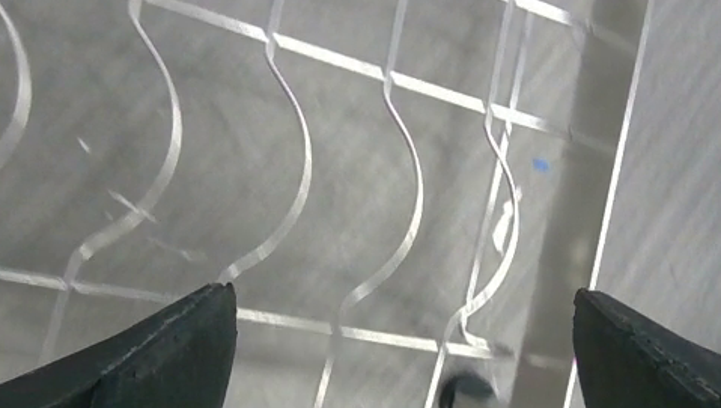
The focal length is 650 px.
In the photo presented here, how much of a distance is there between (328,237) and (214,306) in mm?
119

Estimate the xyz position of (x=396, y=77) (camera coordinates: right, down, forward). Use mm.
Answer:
(15, -50, 261)

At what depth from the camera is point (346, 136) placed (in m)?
0.255

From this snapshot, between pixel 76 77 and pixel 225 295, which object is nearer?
pixel 225 295

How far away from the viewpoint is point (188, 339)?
121 millimetres

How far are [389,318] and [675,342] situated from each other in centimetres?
16.7

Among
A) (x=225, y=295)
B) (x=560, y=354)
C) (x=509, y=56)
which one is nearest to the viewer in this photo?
(x=225, y=295)

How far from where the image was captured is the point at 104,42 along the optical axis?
0.744 feet

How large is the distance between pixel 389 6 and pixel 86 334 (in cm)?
16.4

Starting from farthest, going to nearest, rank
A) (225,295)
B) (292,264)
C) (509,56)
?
(509,56), (292,264), (225,295)

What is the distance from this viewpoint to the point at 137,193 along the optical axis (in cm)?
23.1

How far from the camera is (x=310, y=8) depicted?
9.82 inches

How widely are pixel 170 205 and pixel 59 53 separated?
61 mm

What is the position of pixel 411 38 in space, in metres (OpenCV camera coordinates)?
(0.021, -0.066, 0.263)

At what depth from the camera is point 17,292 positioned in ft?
0.721

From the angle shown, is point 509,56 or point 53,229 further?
point 509,56

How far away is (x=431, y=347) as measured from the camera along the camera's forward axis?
0.269m

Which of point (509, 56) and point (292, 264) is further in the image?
point (509, 56)

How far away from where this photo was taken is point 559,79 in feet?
0.941

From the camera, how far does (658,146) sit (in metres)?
0.307

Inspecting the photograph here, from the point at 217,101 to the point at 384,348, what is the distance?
0.115 m

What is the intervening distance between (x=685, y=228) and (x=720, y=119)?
0.059m

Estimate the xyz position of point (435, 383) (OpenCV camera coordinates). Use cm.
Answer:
(3.2, 7.6, 27.0)
